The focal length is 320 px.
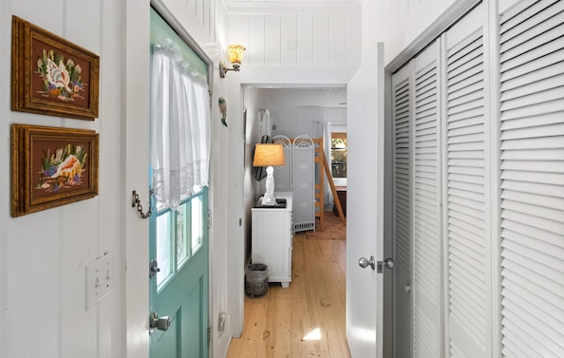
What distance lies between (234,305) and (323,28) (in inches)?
86.5

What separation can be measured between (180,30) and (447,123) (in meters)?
1.17

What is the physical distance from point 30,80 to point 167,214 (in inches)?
32.7

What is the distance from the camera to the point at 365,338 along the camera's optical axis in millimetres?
1729

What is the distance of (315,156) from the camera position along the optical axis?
6097 millimetres

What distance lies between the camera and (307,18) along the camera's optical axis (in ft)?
7.66

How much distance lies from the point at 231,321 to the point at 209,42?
198 centimetres

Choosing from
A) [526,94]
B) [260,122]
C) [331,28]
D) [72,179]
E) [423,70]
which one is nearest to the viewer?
[72,179]

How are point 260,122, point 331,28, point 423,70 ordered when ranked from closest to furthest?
point 423,70 < point 331,28 < point 260,122

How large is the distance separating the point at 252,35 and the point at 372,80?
120 cm

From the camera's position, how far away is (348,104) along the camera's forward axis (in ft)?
7.23

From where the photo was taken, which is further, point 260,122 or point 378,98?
point 260,122

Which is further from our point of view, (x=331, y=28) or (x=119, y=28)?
(x=331, y=28)

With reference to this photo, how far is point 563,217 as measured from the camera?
0.70m

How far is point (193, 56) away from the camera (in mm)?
1599

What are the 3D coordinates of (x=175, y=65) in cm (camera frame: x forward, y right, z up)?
(126, -43, 45)

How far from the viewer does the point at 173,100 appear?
4.06 feet

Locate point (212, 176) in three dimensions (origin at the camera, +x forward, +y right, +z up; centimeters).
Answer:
(191, -42, 2)

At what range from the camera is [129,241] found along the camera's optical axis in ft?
3.06

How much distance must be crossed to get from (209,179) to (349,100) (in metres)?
1.07

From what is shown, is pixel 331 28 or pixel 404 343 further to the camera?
pixel 331 28

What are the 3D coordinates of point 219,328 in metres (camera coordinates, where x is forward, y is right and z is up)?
(2.07, -0.41, -0.98)

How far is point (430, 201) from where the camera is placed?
1375mm
